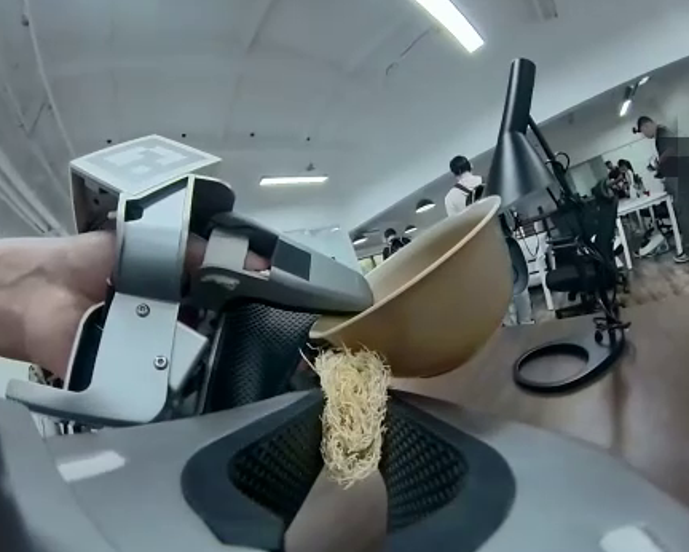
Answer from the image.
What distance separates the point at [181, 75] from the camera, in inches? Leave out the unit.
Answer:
78.1
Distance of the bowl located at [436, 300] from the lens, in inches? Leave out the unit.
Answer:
4.1
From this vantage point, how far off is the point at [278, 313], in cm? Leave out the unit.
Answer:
14.0
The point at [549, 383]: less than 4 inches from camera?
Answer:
No
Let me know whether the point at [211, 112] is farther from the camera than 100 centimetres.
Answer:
Yes
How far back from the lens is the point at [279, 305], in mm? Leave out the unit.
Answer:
137
